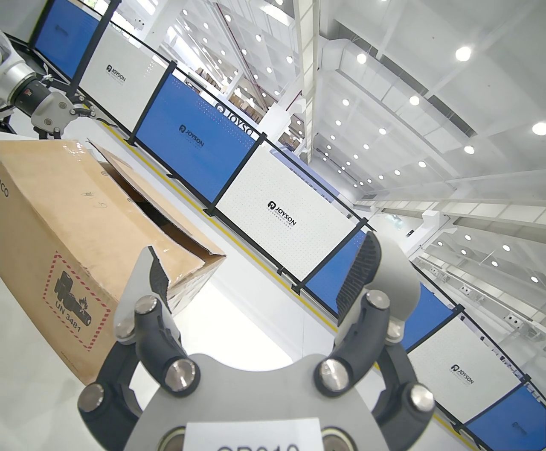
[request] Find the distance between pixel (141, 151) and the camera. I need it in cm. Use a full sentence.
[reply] Pixel (141, 151) is at a depth of 261.9cm.
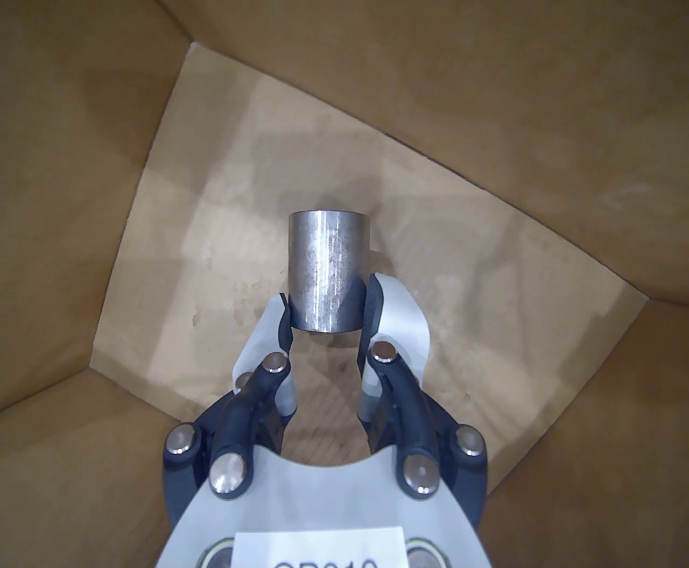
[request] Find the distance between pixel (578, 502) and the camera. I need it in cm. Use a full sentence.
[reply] Pixel (578, 502) is at a depth of 11.8cm.
